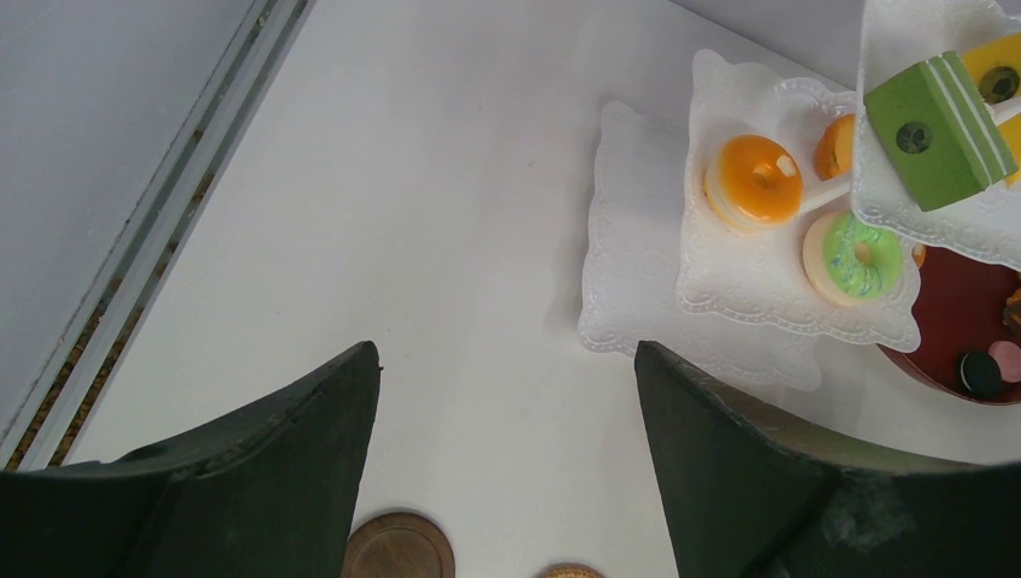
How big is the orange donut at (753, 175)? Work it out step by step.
Real span ≈ 6.7 cm
Edge pixels: (704, 182), (802, 182)
Span in the image = 802 - 704 = 98 px
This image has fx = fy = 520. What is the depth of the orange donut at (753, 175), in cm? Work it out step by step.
Distance from the camera = focal length × real span / span in the image = 520 × 6.7 / 98 = 35.6 cm
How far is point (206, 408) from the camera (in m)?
0.388
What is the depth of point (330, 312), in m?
0.422
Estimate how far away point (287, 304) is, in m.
0.416
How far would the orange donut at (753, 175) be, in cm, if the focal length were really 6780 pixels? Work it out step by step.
Distance from the camera = focal length × real span / span in the image = 6780 × 6.7 / 98 = 463.5 cm
